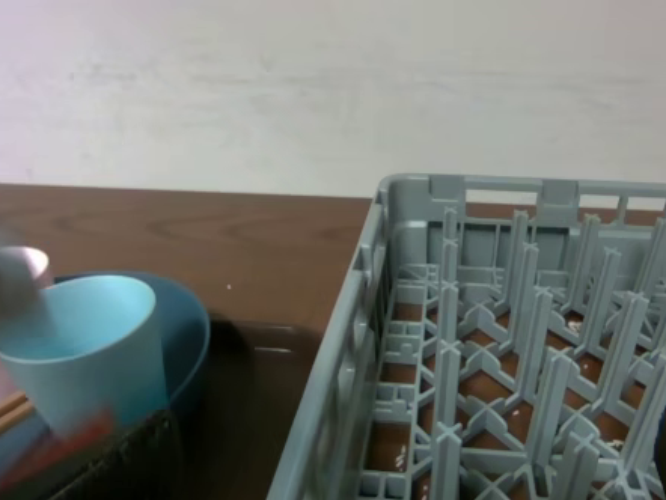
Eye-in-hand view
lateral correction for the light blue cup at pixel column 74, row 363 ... Left.
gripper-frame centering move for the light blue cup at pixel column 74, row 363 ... Left by 15.7 centimetres, then down by 6.4 centimetres.
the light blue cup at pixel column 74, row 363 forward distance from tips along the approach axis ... 11.6 centimetres.
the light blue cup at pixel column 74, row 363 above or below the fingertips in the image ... Above.
